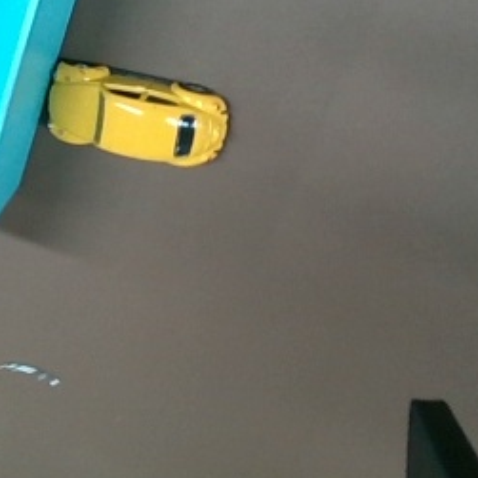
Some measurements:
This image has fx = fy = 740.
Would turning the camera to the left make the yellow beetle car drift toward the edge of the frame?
no
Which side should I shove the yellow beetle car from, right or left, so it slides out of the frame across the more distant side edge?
left
